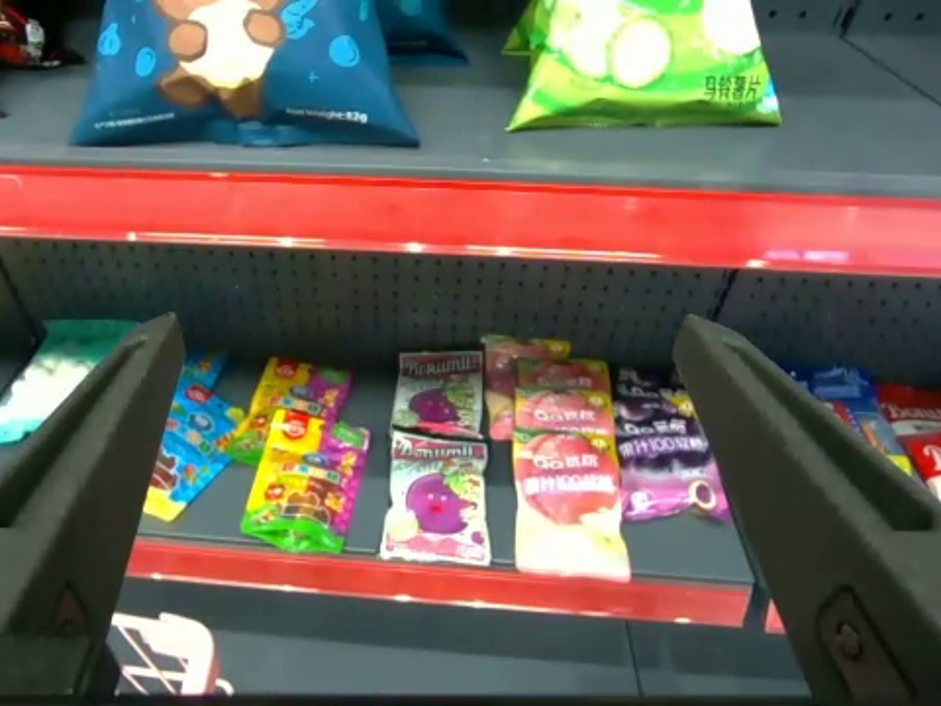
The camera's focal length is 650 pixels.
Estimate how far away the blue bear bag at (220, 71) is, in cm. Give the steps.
Real size ~ 17.3 cm
Edge pixels: (95, 71), (389, 73)
Size in the image = sqrt((389 - 95)**2 + (73 - 71)**2) = 294 px
Depth = focal length * real size / size in the image = 650 * 17.3 / 294 = 38.2 cm
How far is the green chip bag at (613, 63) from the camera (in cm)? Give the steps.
Real size ~ 13.9 cm
Edge pixels: (532, 65), (763, 60)
Size in the image = sqrt((763 - 532)**2 + (65 - 60)**2) = 231 px
Depth = focal length * real size / size in the image = 650 * 13.9 / 231 = 39.1 cm
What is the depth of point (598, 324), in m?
0.82
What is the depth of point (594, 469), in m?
0.70
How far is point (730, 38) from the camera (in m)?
0.39
